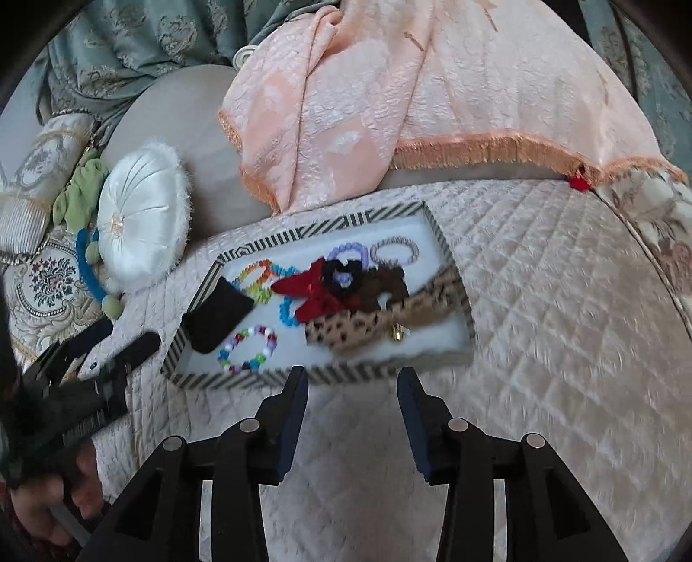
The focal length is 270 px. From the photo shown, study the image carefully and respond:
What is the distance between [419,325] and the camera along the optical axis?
229mm

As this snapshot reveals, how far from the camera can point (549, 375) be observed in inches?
6.46

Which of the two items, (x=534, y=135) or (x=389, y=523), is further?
(x=534, y=135)

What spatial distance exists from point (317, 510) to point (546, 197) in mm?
502

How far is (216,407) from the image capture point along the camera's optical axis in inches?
9.37

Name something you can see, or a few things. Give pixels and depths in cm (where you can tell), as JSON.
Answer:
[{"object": "striped-rimmed tray", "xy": [303, 231], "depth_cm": 36.2}, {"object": "red bow", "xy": [315, 289], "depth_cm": 27.2}, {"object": "black pouch", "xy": [218, 317], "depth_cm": 27.4}, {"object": "multicolour bead bracelet", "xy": [264, 331]}, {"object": "round white cushion", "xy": [142, 225], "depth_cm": 44.4}, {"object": "leopard-print band", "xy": [359, 328]}]

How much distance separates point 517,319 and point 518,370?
0.053 meters

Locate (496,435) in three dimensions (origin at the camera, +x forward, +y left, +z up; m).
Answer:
(0.152, -0.105, -0.091)

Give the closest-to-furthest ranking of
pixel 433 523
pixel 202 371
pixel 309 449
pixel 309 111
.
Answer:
pixel 433 523, pixel 309 449, pixel 202 371, pixel 309 111

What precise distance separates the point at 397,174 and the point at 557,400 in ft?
1.387

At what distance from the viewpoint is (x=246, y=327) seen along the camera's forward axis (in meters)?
0.305

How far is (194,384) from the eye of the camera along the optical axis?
24.9cm

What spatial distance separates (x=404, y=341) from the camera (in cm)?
22.7

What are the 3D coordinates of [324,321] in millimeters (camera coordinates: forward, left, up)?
(214, 19, -12)

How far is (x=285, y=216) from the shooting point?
51.3 cm

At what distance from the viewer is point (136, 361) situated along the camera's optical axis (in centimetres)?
12.9

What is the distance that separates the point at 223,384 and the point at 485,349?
24.6cm

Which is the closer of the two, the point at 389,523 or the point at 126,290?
the point at 389,523
